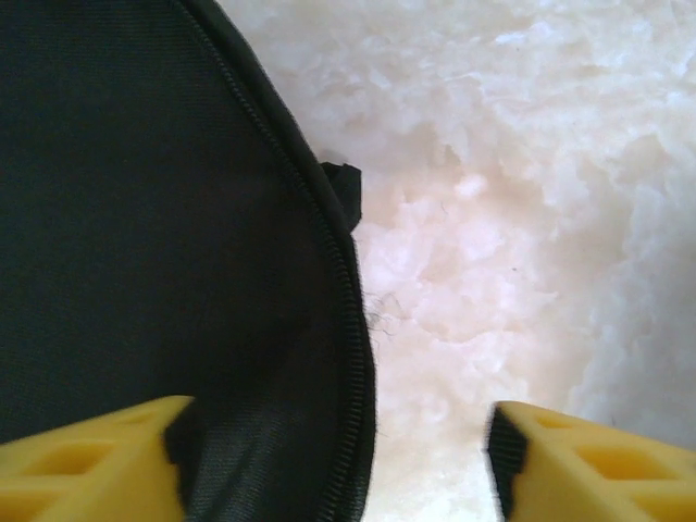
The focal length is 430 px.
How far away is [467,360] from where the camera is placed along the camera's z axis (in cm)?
22.9

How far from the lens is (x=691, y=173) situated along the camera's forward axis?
247 mm

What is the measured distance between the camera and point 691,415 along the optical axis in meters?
0.23

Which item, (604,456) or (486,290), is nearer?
(604,456)

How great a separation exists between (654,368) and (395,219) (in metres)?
0.17

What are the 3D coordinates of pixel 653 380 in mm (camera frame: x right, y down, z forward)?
(172, 64, 233)

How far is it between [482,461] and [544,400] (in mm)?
47

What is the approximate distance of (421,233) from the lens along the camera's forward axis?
0.23m

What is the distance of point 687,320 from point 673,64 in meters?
0.15

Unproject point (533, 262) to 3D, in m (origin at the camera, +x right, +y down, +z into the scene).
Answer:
(0.107, -0.001, 0.236)

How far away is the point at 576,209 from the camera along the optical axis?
241mm

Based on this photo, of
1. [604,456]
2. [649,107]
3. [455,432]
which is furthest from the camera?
[649,107]

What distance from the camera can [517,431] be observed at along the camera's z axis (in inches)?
3.15

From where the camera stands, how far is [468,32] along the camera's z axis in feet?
0.82

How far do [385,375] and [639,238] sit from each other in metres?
0.17

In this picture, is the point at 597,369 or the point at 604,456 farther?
the point at 597,369

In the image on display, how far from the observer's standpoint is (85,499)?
0.184 feet

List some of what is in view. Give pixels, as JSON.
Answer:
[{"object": "black backpack", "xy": [140, 218]}]
